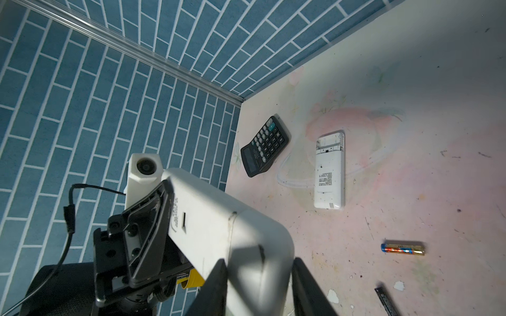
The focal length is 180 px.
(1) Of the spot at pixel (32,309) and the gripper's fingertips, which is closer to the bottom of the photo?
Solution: The spot at pixel (32,309).
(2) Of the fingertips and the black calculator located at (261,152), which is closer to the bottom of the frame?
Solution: The fingertips.
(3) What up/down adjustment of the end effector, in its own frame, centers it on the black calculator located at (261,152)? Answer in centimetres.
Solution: 10.5 centimetres down.
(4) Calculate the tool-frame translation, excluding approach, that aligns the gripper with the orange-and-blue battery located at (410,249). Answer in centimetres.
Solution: 18.6 centimetres right; 9.3 centimetres down.
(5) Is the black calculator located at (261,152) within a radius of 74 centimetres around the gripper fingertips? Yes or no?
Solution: Yes.
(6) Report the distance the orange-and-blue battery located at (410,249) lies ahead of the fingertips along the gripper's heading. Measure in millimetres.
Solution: 85 millimetres.
